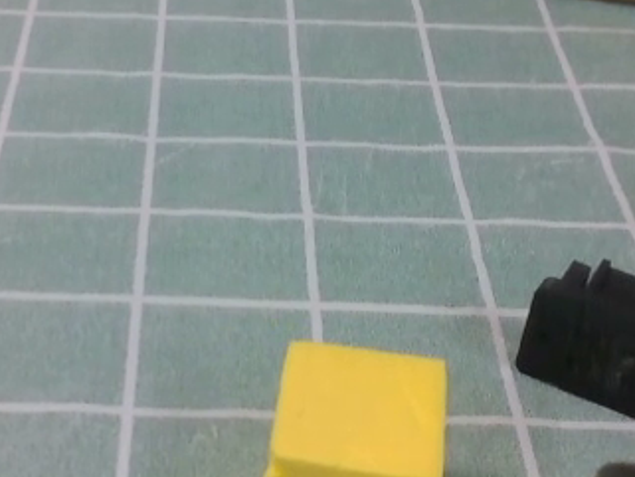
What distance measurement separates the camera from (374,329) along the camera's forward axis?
1.053 feet

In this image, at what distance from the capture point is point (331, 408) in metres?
0.248

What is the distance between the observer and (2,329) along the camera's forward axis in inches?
12.16

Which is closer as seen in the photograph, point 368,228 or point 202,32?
point 368,228

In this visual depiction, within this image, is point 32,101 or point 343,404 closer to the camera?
point 343,404

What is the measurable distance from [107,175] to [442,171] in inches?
4.12

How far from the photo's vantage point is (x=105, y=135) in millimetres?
385

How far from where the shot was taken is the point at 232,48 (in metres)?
0.435

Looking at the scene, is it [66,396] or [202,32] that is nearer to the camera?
[66,396]

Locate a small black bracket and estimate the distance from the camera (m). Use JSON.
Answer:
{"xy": [612, 345], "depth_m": 0.296}

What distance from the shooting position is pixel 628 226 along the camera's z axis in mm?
367

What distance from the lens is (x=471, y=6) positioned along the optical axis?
0.473 metres

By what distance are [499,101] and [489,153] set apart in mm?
32

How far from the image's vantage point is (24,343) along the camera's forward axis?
1.002 feet

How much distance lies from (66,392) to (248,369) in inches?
1.83

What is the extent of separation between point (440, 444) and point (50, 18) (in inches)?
10.42

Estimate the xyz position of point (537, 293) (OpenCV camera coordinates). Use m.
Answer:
(0.054, 0.014, 0.300)

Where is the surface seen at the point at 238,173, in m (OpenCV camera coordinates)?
(-0.025, -0.020, 0.374)
